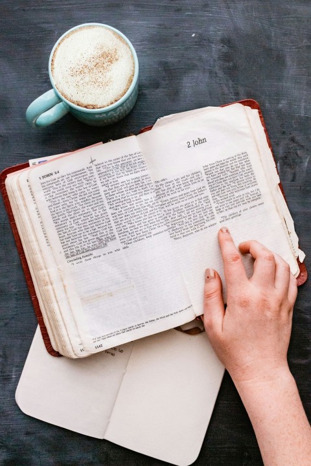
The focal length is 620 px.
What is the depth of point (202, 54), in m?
0.675
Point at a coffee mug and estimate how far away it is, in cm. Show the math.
Location: (83, 112)
Edge pixels: (30, 123), (137, 60)
Size in the image = sqrt((137 - 30)^2 + (123 - 60)^2) = 124 px
Physical size: about 12.2 cm
Depth = focal length * physical size / size in the image = 620 * 12.2 / 124 = 61.0 cm
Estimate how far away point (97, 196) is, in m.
0.643
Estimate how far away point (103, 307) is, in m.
0.644
